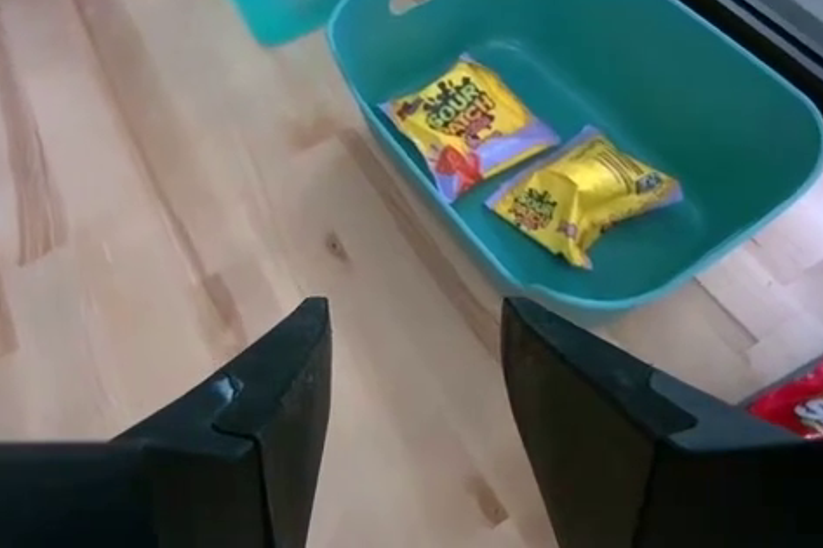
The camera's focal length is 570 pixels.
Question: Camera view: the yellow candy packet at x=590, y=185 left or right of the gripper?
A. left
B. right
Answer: B.

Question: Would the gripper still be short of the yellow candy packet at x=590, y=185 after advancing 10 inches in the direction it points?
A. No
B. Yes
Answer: A.

